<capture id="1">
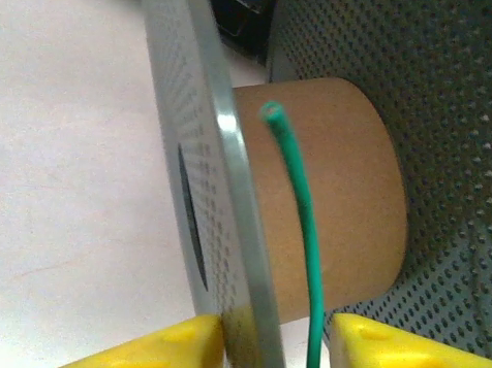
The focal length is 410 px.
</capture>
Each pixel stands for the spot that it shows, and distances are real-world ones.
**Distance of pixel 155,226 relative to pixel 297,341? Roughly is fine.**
0.12 m

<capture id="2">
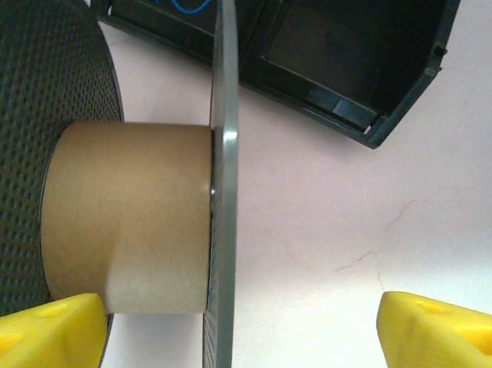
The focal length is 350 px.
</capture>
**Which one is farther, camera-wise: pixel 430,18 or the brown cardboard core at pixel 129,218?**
Pixel 430,18

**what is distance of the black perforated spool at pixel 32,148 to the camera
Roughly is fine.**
0.11 m

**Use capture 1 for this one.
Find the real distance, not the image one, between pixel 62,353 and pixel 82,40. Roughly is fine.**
0.18 m

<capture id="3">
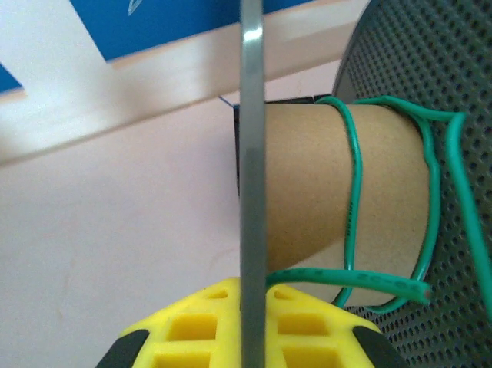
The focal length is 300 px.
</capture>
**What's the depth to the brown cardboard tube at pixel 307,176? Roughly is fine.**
0.10 m

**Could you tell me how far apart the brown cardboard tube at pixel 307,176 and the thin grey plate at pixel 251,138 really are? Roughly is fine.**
0.05 m

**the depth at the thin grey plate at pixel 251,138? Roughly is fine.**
0.05 m

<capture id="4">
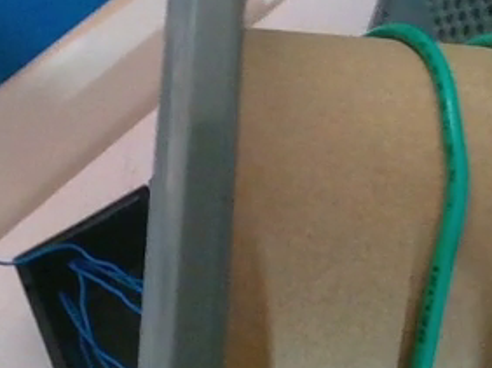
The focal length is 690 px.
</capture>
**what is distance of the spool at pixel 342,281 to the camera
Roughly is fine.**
0.10 m

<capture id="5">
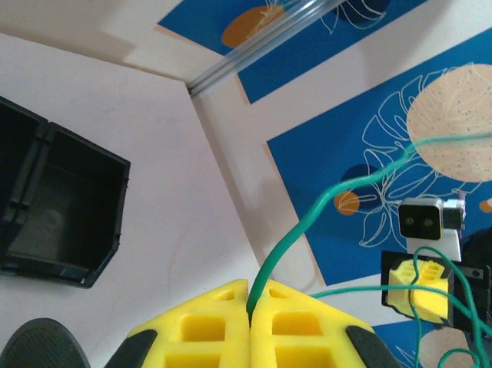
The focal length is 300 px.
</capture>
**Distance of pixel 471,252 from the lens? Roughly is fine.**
0.36 m

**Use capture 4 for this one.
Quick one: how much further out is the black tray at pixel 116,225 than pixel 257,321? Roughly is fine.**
0.43 m

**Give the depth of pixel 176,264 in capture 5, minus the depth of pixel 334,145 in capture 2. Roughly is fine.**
0.27 m

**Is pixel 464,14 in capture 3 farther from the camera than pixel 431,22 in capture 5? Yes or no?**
No

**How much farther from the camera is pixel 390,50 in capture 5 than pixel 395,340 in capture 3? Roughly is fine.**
0.54 m

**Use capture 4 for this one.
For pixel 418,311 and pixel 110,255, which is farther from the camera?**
Pixel 110,255

